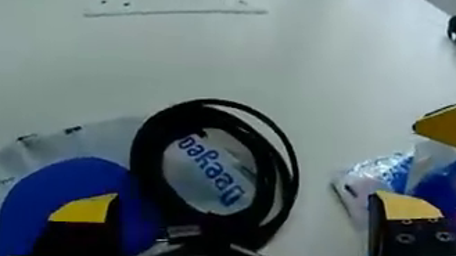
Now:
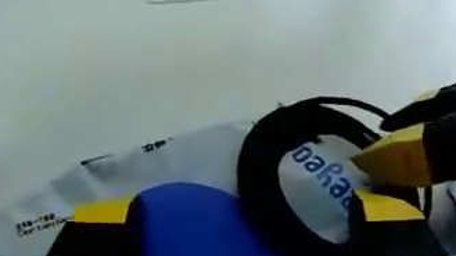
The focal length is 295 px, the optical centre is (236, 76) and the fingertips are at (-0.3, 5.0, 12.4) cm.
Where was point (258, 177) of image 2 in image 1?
[146, 156]
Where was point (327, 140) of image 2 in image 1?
[210, 132]
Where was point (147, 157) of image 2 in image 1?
[67, 137]
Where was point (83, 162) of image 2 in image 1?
[19, 138]
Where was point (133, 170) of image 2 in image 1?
[56, 147]
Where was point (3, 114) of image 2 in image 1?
out of view
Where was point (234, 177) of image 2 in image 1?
[128, 156]
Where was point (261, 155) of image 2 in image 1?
[153, 142]
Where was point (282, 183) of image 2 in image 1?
[164, 163]
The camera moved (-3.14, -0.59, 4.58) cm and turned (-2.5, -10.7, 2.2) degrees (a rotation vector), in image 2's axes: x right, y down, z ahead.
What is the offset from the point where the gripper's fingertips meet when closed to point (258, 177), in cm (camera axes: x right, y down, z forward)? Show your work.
In image 1: (146, 156)
Lens distortion: too large to triangulate
Estimated depth ≈ 13.6 cm
Right of the camera ≈ 1.0 cm
Down from the camera ≈ 4.9 cm
Offset = (right, down, depth) - fingertips = (1.0, 4.9, 13.6) - (-0.3, 5.0, 12.4) = (1.3, -0.1, 1.2) cm
Between the fingers? maybe
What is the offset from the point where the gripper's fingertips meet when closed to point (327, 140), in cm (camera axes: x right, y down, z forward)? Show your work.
In image 1: (210, 132)
Lens distortion: too large to triangulate
Estimated depth ≈ 16.3 cm
Right of the camera ≈ 5.3 cm
Down from the camera ≈ 3.7 cm
Offset = (right, down, depth) - fingertips = (5.3, 3.7, 16.3) - (-0.3, 5.0, 12.4) = (5.6, -1.3, 3.9) cm
Between the fingers? no
